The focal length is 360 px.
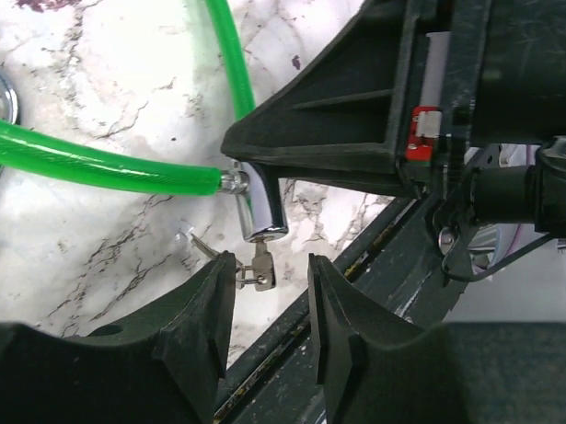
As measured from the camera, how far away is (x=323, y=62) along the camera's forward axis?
15.3cm

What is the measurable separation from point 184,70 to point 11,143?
0.120 m

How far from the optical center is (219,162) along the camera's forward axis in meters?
0.214

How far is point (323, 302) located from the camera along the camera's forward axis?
0.103 metres

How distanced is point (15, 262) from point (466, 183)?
1.303ft

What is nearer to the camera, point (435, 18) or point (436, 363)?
point (436, 363)

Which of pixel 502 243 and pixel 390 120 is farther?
pixel 502 243

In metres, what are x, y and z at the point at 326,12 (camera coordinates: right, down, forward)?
(0.033, -0.150, 0.271)

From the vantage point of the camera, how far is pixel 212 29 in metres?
0.211

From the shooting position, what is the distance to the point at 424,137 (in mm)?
115

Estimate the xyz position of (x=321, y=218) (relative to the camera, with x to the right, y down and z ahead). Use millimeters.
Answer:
(29, 5, 267)

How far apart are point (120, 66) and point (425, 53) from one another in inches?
5.59

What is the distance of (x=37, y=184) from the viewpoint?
15.8 cm

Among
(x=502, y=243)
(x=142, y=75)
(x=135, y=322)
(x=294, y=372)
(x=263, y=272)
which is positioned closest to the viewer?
(x=135, y=322)

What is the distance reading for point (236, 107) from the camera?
0.606 feet

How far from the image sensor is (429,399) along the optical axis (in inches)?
1.35

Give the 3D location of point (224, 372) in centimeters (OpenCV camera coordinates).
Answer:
(-2.0, 5.4, 11.9)

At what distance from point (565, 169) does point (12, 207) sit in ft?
1.286

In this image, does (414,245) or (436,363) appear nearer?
(436,363)

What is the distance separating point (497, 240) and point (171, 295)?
48.4cm

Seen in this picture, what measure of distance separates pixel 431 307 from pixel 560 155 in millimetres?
260

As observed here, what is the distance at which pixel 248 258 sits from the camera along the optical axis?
227mm

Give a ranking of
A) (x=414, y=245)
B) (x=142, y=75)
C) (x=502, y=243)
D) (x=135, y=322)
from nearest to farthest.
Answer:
(x=135, y=322) → (x=142, y=75) → (x=414, y=245) → (x=502, y=243)
